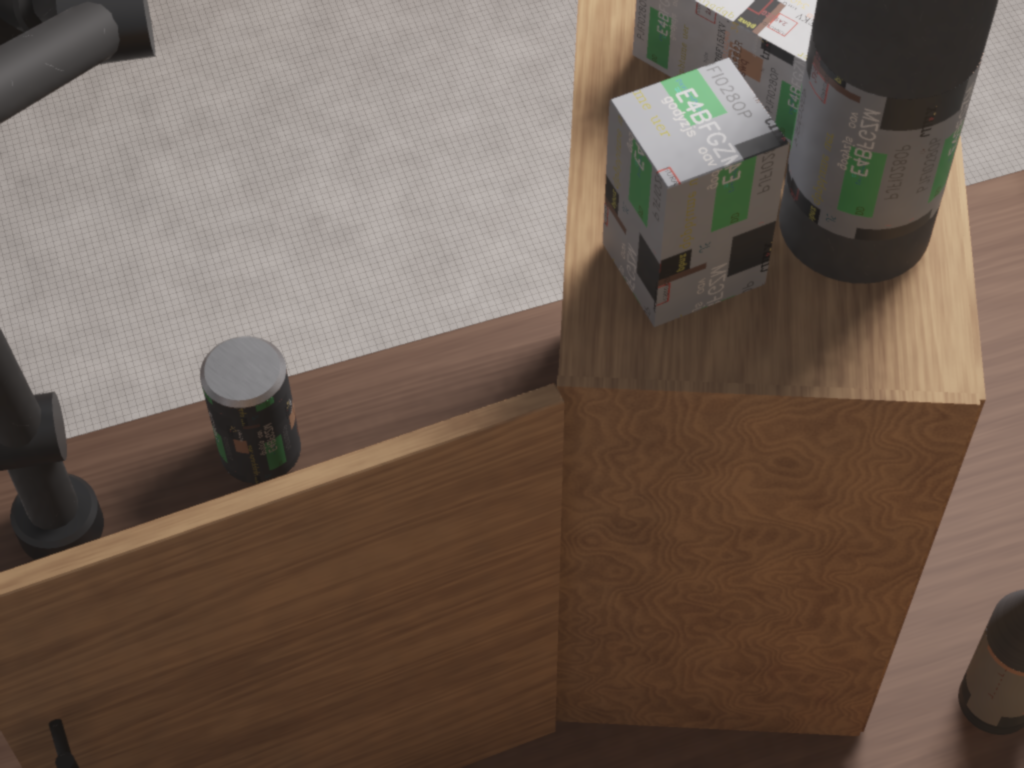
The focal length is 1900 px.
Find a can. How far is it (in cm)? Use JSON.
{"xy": [251, 409], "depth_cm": 144.2}
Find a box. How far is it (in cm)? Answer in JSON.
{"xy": [692, 190], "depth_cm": 97.4}
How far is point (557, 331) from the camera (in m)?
1.62
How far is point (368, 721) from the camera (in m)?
1.27
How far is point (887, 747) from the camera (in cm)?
140.9
